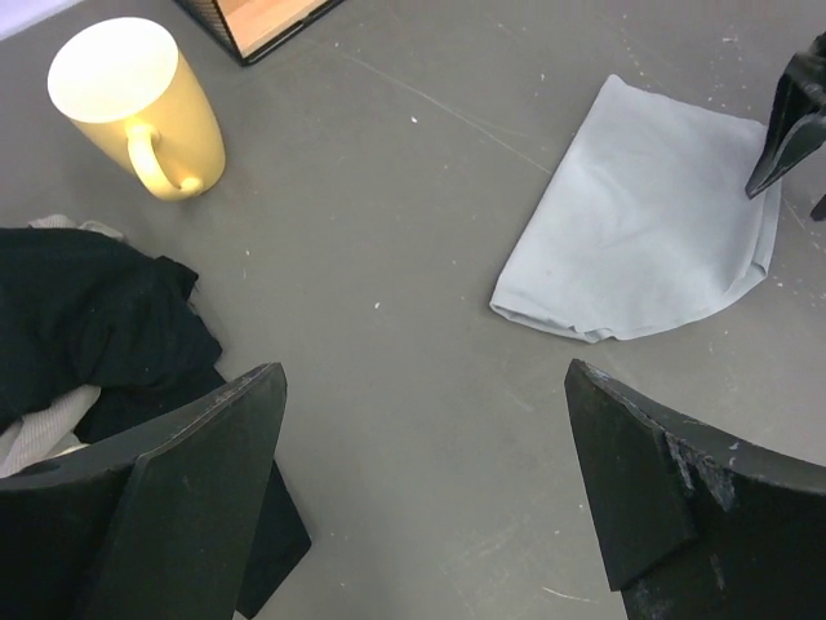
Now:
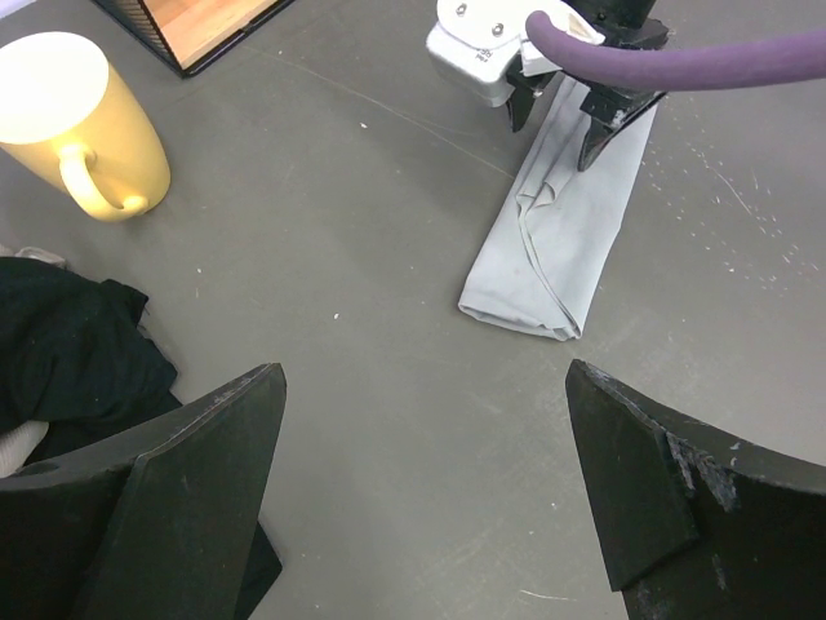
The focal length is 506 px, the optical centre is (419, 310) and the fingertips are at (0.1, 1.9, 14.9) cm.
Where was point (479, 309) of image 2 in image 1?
[511, 309]
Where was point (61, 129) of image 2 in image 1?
[133, 110]
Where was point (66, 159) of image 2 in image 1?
[134, 138]
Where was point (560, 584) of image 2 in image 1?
[583, 585]
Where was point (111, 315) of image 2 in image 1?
[164, 290]
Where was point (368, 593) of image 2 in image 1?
[392, 576]
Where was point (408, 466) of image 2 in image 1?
[438, 458]
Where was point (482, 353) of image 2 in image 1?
[512, 352]
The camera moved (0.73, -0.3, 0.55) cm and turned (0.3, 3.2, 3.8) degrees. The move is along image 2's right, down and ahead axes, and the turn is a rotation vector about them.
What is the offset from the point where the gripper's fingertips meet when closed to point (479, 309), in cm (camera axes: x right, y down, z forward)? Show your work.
Same point in image 1: (511, 309)
Lens distortion: small, but the shift is too small to rely on once the turn is undone
Depth ≈ 33.8 cm
Right of the camera = (x - centre x) · depth / focal length = (479 - 419) · 33.8 / 506 = 4.0 cm
Down from the camera = (y - centre y) · depth / focal length = (309 - 310) · 33.8 / 506 = -0.1 cm
Offset = (right, down, depth) - fingertips = (4.0, -0.1, 33.8) - (0.1, 1.9, 14.9) = (3.9, -2.0, 18.9) cm
Between the fingers? no
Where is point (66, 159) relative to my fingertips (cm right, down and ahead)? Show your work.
Same point in image 1: (134, 138)
Lens distortion: small
With the camera's turn undone = (134, 138) rotated by (-0.3, -3.2, -3.8) degrees = (85, 156)
Shift in x = 85 - 66 = 19 px
Pixels from centre = 85 - 419 = -334 px
Depth = (focal length · move right - pixels from centre · move ahead) / shift = (506 · 0.73 - (-334) · 0.55) / 19 = (369.38 - (-183.7)) / 19 = 553.08 / 19 = 29.1 cm
Right of the camera ≈ -20.6 cm
Down from the camera ≈ -8.8 cm
Offset = (right, down, depth) - fingertips = (-20.6, -8.8, 29.1) - (0.1, 1.9, 14.9) = (-20.7, -10.7, 14.2) cm
Between the fingers? no
